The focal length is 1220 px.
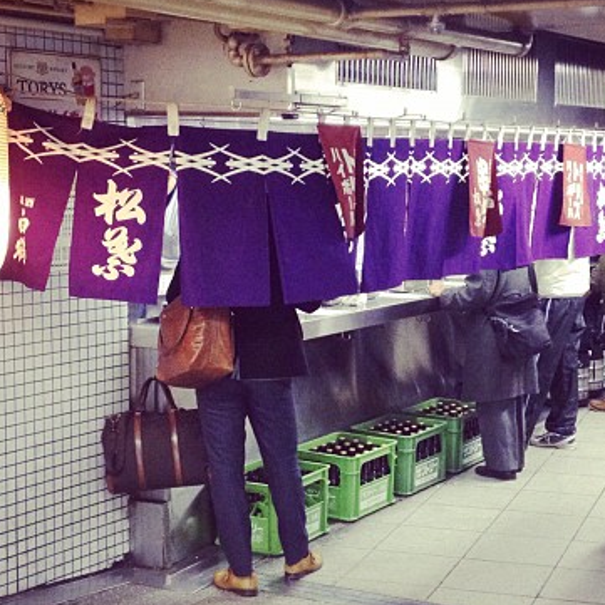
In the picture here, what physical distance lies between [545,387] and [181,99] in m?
5.52

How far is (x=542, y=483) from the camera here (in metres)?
10.9

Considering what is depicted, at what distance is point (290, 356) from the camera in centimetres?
799

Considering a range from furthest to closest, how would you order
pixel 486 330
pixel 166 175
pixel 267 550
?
pixel 486 330 > pixel 267 550 > pixel 166 175

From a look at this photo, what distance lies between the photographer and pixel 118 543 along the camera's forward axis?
8.52m

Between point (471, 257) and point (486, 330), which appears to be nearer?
point (471, 257)

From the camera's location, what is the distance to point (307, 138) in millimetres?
7557

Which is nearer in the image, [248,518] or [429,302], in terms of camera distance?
[248,518]

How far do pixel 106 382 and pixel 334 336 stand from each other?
9.54 ft

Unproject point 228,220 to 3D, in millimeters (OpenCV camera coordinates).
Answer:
(-432, -482, 7204)

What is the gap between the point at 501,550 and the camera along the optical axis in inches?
354

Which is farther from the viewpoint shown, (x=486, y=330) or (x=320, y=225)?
(x=486, y=330)

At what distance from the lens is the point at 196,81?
7880 millimetres

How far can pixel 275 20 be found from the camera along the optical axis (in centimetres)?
685

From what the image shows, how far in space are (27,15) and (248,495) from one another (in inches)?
149

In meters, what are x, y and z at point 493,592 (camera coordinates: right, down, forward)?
(1.28, 1.95, 8.12)

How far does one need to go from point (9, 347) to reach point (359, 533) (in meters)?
3.26

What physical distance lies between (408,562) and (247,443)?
5.36 feet

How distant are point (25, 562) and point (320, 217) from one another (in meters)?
2.91

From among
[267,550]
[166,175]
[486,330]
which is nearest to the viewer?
[166,175]

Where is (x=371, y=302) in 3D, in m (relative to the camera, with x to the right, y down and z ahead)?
(0.59, 0.00, 10.44)

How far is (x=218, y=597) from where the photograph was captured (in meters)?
8.08

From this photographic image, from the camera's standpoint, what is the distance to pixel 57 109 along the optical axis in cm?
775
